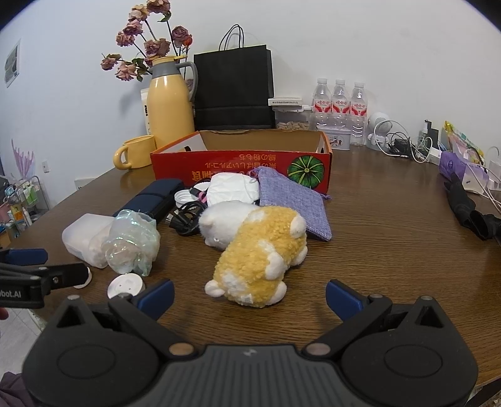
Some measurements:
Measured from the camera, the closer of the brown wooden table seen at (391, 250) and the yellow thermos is the brown wooden table.
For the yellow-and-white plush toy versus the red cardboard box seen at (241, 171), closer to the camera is the yellow-and-white plush toy.
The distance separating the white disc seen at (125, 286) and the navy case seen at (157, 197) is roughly 6 inches.
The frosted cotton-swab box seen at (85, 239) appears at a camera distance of 9 inches.
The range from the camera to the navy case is 13 inches.
